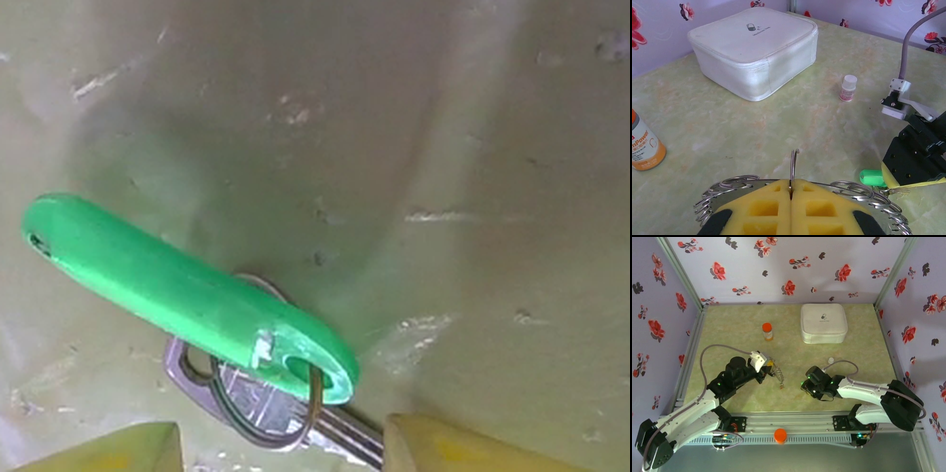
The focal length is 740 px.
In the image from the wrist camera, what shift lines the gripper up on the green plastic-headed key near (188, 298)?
1.1 cm left, 2.0 cm up
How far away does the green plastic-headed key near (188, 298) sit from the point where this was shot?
Approximately 8.9 cm
